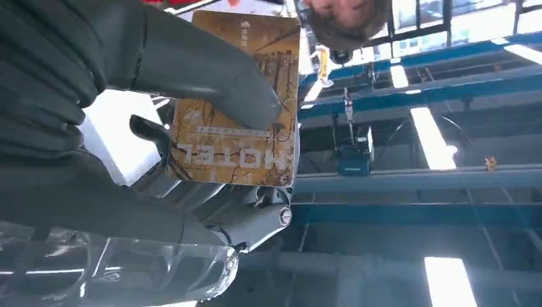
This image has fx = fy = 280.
the surface at x=482, y=178 observed depth ... 2.08 meters
